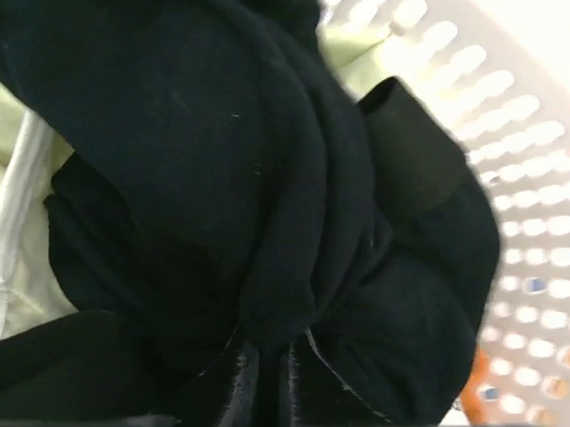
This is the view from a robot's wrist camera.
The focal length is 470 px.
Estimate how far from the lens the spot at pixel (520, 96) is. Answer in centimeters. 14.1 cm
Tell me how far into the scene the spot at pixel (94, 102) sits, measured from the camera. Answer in centimeters. 9.9 cm
Depth reading at the spot at pixel (395, 155) (centimeters)? 12.3 cm
Give me the range from the camera to the spot at pixel (283, 226). Answer in centimeters. 10.2 cm
